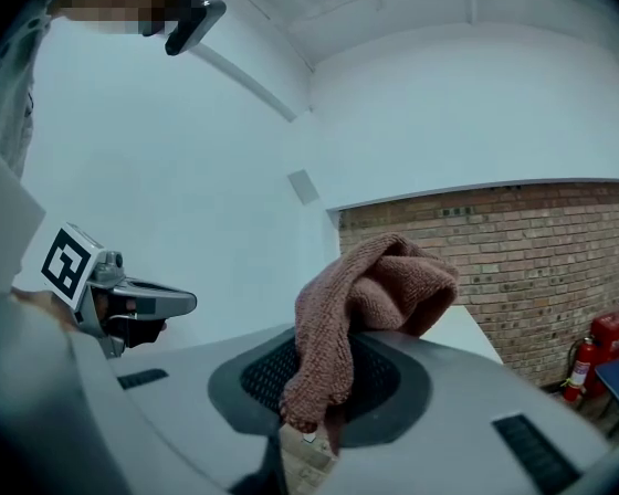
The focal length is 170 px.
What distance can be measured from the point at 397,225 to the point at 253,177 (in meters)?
0.949

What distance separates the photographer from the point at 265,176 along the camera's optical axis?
978mm

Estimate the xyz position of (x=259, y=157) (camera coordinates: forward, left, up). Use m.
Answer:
(0.944, 0.315, 0.552)

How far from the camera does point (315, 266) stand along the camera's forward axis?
3.679ft

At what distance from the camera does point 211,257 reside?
69.9cm

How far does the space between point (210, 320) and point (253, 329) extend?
0.759ft

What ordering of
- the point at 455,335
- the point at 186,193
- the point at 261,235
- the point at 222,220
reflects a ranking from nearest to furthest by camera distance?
the point at 455,335 < the point at 186,193 < the point at 222,220 < the point at 261,235

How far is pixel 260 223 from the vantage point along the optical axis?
92.5 cm

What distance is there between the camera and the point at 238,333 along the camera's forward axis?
2.408 feet

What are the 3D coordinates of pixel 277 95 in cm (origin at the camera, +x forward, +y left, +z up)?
(98.7, 25.2, 112.8)

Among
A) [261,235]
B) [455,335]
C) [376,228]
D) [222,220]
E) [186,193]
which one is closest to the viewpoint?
[455,335]

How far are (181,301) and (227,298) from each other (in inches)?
24.61

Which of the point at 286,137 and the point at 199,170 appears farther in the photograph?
the point at 286,137

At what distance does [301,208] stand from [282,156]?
0.398 meters

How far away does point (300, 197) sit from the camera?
1.203 m

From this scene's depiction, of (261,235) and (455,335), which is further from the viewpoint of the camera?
(261,235)

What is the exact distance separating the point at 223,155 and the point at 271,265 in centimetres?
65.5

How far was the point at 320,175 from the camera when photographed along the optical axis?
3.852 feet

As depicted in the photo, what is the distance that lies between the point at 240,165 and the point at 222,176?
0.137 meters

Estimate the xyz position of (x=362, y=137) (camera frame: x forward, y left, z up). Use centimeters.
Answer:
(102.6, -36.4, 78.2)

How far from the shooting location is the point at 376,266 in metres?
0.094

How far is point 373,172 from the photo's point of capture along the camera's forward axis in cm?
98.1

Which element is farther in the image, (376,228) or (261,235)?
(376,228)
